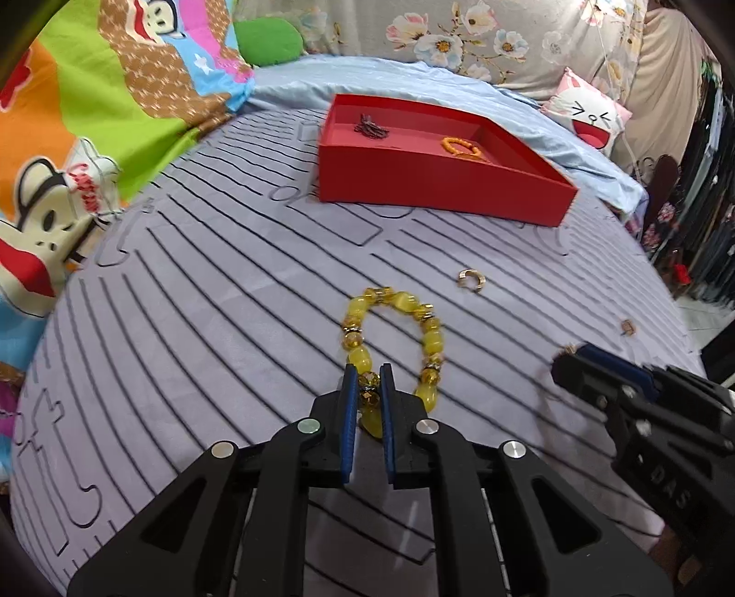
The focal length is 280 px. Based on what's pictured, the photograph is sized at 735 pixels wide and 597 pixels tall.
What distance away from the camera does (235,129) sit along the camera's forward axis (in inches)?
13.17

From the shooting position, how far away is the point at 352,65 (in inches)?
30.93

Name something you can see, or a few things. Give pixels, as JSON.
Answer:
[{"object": "yellow bracelet", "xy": [395, 340]}]

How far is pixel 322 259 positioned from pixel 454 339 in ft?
0.306

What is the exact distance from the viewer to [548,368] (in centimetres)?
14.0

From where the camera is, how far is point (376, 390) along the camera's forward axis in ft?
0.399

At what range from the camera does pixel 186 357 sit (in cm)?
12.1

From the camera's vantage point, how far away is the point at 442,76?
862mm

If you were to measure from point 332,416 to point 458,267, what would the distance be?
0.452 ft

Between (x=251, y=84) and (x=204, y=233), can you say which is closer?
(x=204, y=233)

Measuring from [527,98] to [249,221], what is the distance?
4.703 ft

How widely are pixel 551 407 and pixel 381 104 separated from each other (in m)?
0.409

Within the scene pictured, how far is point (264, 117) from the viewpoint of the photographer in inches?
14.83

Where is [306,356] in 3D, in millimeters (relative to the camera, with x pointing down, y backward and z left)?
(28, -133, 30)

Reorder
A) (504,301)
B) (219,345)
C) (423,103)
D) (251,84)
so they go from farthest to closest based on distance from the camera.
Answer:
(251,84), (423,103), (504,301), (219,345)

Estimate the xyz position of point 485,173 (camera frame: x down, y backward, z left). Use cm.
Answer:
(-9.8, -19.3, -9.3)

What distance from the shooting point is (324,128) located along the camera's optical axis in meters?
0.205
